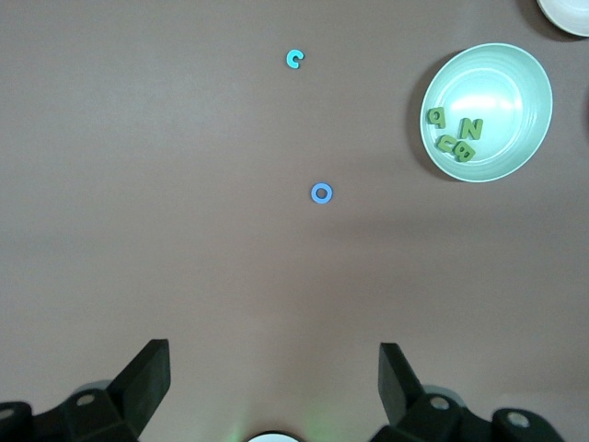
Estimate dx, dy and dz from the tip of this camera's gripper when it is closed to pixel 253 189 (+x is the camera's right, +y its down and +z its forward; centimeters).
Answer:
(-6.0, -11.9, 40.7)

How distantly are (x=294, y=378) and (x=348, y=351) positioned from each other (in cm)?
11.3

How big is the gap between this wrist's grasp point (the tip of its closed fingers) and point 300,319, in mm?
481

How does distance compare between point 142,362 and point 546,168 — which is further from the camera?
point 546,168

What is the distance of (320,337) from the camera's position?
0.64 meters

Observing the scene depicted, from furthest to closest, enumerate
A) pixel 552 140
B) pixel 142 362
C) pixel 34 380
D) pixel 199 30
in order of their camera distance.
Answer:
pixel 34 380 → pixel 552 140 → pixel 199 30 → pixel 142 362

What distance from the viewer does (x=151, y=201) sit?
57.2 centimetres

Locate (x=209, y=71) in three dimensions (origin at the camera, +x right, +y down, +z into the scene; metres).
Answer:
(-0.130, -0.227, 0.525)

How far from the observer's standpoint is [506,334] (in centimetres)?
65.0

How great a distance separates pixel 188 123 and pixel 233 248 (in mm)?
209

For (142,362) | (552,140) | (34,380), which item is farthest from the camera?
(34,380)

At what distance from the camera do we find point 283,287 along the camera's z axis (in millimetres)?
617

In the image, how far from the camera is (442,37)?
1.708 ft

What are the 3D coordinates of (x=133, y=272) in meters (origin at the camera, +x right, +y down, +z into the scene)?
(-0.278, 0.080, 0.603)

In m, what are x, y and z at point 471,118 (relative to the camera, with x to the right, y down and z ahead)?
(0.268, -0.164, 0.544)

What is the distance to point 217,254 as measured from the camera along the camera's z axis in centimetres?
59.8

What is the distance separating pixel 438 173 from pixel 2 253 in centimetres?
73.0

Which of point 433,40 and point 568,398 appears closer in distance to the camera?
point 433,40

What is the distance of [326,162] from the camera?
0.56 m

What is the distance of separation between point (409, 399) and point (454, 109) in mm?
527

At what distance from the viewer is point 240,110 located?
1.774ft

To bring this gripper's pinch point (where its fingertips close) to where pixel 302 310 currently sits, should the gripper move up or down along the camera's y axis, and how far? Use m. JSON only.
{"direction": "down", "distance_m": 0.089}

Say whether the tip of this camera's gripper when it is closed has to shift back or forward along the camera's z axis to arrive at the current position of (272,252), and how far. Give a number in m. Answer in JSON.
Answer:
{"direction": "forward", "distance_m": 0.435}

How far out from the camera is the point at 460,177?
54.9 centimetres

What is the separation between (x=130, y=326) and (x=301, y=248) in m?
0.34

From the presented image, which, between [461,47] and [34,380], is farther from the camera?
[34,380]

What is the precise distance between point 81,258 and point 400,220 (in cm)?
53.7
